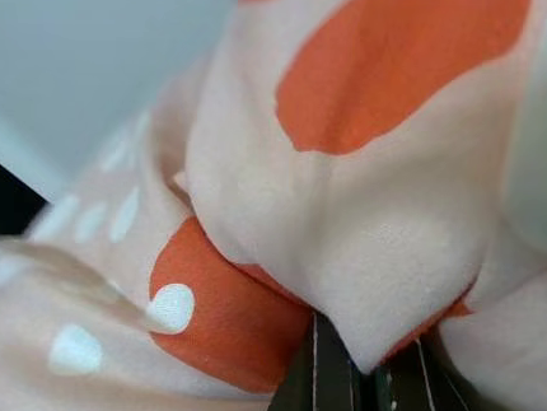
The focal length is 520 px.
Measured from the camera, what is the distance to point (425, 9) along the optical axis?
2.77 inches

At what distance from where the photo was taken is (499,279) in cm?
6.5

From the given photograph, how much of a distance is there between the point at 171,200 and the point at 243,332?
3.6cm

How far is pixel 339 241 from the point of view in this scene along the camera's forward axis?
0.233 ft

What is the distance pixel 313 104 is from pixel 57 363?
80 mm

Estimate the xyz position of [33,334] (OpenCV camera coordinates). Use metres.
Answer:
(-0.055, 0.030, 0.122)

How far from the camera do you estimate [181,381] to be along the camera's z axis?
0.098 meters

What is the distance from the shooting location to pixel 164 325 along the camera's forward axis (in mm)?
99

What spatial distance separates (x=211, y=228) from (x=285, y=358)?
27 mm

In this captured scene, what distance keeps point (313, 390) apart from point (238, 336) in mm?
24

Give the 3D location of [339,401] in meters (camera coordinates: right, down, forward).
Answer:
(0.009, 0.027, 0.069)

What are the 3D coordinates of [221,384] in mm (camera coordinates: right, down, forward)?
(-10, 33, 96)

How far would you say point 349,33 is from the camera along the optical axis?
7.7cm

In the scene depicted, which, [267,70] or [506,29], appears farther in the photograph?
[267,70]

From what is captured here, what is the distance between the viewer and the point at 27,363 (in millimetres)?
119

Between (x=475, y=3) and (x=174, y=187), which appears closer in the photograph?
(x=475, y=3)

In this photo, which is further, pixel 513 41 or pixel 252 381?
pixel 252 381

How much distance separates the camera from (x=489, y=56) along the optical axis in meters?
0.065

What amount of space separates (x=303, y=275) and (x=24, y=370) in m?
0.077

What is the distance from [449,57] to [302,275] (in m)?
0.036

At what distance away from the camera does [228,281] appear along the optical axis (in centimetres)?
9.4
